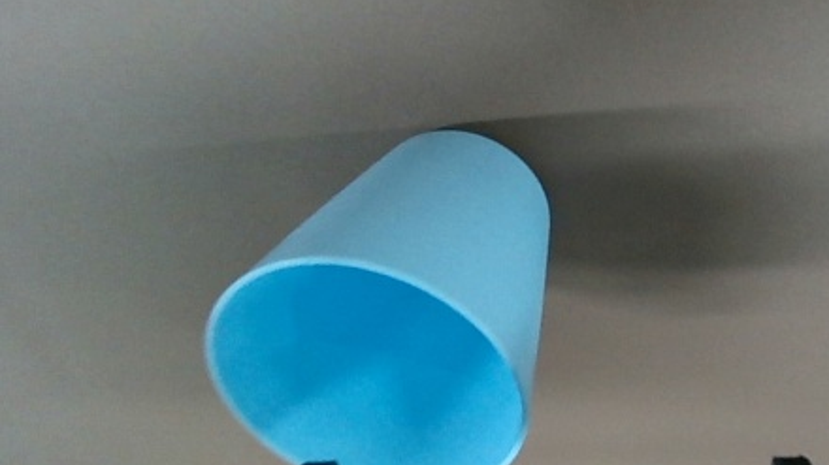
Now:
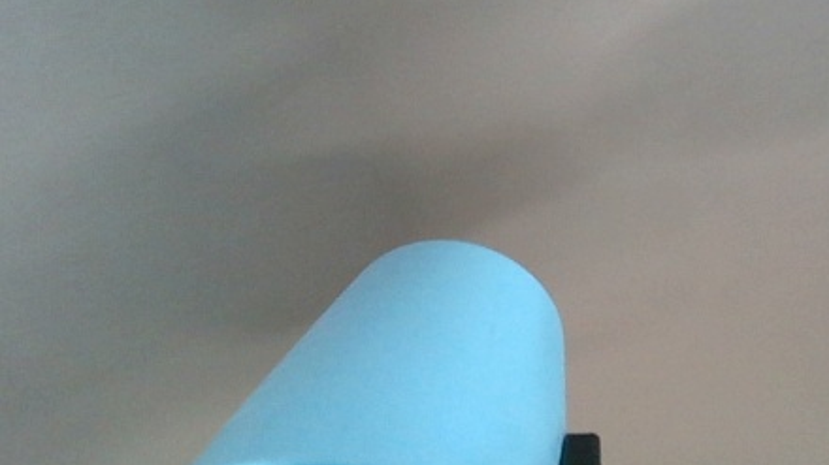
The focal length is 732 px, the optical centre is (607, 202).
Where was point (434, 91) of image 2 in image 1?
[3, 77]
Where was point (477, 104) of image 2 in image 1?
[54, 105]
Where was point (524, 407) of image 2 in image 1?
moved
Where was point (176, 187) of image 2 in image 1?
out of view
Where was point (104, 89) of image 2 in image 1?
out of view
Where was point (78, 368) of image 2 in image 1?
out of view
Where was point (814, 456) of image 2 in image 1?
out of view
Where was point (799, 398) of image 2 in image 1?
out of view
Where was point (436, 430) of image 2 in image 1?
moved
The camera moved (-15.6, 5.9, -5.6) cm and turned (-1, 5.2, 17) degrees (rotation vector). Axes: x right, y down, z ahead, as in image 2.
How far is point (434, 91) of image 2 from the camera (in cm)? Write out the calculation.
Same point in image 1: (3, 77)
Lens distortion: small
With the camera's turn undone = (3, 77) rotated by (1, -5.2, -17) degrees = (-132, 261)
Parallax in x = -132 − 434 = -566 px
Pixels from centre = -132 − 607 = -739 px
Depth = (focal length × move right − pixels from centre × move ahead) ÷ parallax = (732 × (-15.6) − (-739) × (-5.6)) ÷ (-566) = (-11419.2 − 4138.4) ÷ (-566) = -15557.6 ÷ (-566) = 27.5 cm
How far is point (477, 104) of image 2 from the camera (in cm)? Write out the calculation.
Same point in image 1: (54, 105)
Lens distortion: small
With the camera's turn undone = (54, 105) rotated by (1, -5.2, -17) degrees = (-65, 274)
Parallax in x = -65 − 477 = -542 px
Pixels from centre = -65 − 607 = -672 px
Depth = (focal length × move right − pixels from centre × move ahead) ÷ parallax = (732 × (-15.6) − (-672) × (-5.6)) ÷ (-542) = (-11419.2 − 3763.2) ÷ (-542) = -15182.4 ÷ (-542) = 28.0 cm
